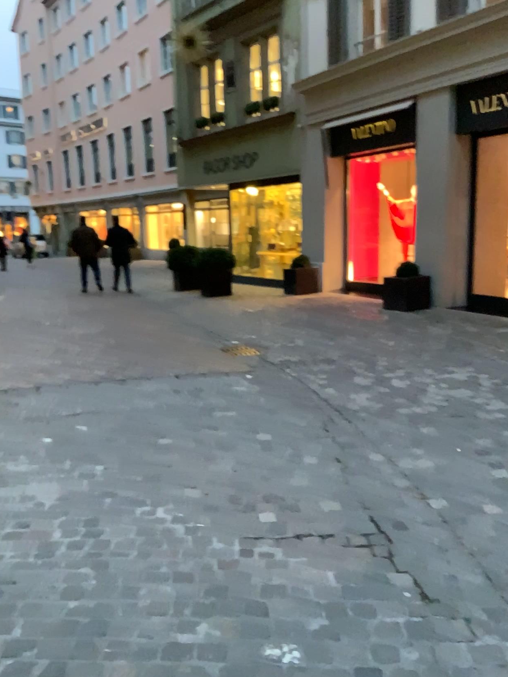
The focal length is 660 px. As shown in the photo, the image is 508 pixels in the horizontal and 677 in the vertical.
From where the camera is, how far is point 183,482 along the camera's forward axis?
11.1 feet

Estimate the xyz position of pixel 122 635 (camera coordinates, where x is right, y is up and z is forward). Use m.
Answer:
(-0.43, -0.96, 2.13)

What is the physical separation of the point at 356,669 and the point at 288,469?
1637mm

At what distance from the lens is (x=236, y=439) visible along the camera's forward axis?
4095mm

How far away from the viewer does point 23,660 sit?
2.02 metres

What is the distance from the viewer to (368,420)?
447cm

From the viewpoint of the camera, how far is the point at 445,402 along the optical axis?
484 cm

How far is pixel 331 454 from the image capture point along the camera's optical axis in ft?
12.6

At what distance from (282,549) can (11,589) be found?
105 centimetres

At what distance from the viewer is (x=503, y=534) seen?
2825 mm

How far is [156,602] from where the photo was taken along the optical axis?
7.59 ft

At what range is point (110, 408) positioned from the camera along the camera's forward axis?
475 centimetres

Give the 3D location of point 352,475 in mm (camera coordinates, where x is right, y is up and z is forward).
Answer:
(526, -732, 3507)

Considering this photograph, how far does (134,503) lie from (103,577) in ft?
2.19

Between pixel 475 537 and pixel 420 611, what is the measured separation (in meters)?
0.64

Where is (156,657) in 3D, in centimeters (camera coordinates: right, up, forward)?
(-30, -98, 203)
